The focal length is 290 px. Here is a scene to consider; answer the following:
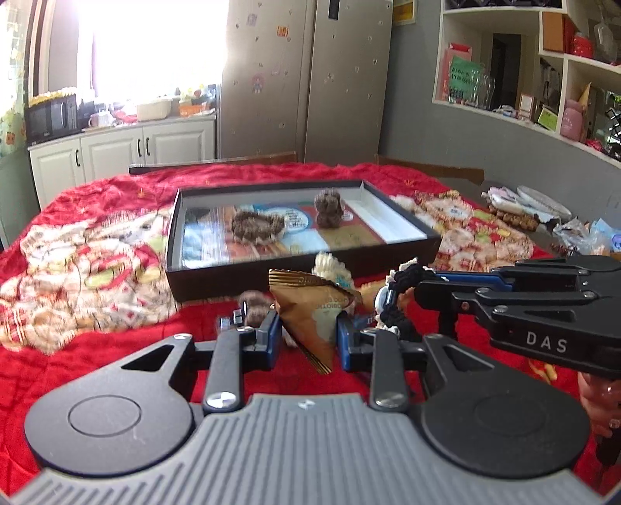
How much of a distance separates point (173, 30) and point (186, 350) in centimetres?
233.3

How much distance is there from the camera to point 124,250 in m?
0.321

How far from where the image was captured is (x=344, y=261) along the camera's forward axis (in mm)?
300

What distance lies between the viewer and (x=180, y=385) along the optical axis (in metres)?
0.071

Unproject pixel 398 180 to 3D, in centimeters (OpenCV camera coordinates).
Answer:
(21.7, -15.9, 65.9)

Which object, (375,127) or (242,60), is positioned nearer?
(242,60)

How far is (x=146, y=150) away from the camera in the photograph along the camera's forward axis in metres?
1.498

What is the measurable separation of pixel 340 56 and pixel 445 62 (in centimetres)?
54.7

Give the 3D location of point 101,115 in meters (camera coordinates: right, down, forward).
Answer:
(-1.317, -0.841, 1.360)

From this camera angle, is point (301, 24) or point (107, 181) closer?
point (107, 181)

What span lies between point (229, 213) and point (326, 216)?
14.5cm

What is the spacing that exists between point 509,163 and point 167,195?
3.791 ft

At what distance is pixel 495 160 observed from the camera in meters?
0.965

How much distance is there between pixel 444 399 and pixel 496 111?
1.344 metres

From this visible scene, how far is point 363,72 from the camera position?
136.0cm

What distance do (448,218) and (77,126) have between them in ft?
6.543

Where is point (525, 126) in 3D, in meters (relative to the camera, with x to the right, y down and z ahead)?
(0.825, -0.456, 0.791)

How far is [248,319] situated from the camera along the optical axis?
197 mm

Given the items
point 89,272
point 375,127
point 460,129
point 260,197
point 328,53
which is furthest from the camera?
point 375,127

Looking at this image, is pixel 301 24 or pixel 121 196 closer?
pixel 121 196

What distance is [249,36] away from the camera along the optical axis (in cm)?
108.8

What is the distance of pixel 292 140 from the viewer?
1438 millimetres

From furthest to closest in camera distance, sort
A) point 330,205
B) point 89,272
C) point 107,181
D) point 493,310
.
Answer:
point 107,181 → point 330,205 → point 89,272 → point 493,310
